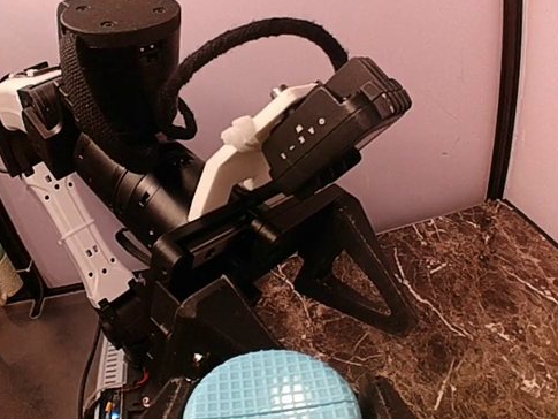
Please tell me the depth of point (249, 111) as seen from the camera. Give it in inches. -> 24.3 inches.
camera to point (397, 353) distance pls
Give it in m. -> 0.516 metres.
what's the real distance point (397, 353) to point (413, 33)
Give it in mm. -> 517 millimetres.
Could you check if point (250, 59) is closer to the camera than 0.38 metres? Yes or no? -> No.
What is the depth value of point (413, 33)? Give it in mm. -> 607 millimetres.
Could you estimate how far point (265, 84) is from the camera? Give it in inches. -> 23.7 inches.
